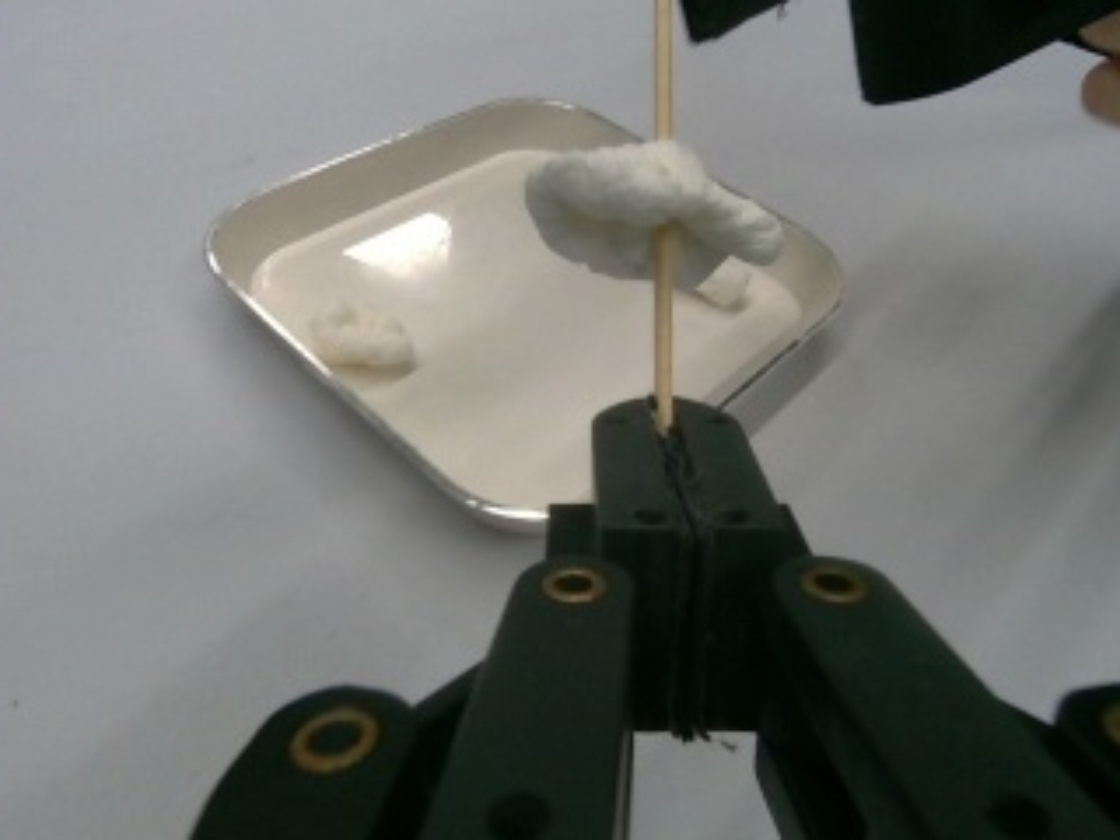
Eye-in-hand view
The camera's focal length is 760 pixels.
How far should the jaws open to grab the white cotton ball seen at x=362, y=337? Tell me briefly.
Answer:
Around 0.023 m, I'd say.
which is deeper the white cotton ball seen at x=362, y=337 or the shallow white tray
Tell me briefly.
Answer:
Looks like the shallow white tray.
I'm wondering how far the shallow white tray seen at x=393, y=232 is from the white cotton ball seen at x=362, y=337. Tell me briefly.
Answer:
Estimated: 0.063 m.
